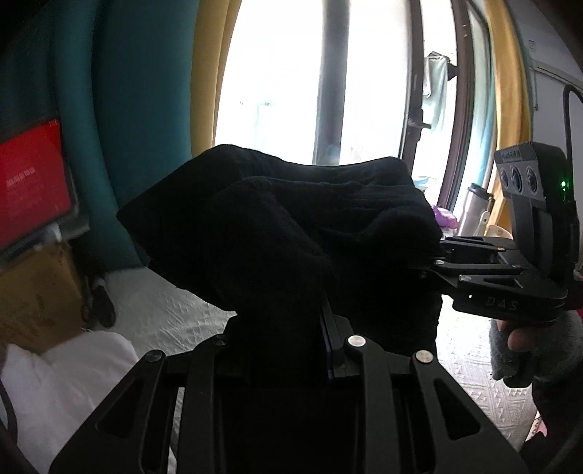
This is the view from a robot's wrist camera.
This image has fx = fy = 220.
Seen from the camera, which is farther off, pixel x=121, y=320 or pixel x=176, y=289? pixel x=176, y=289
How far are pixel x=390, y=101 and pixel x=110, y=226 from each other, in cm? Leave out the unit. 75.0
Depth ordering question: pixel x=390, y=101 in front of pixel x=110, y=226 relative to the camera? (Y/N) N
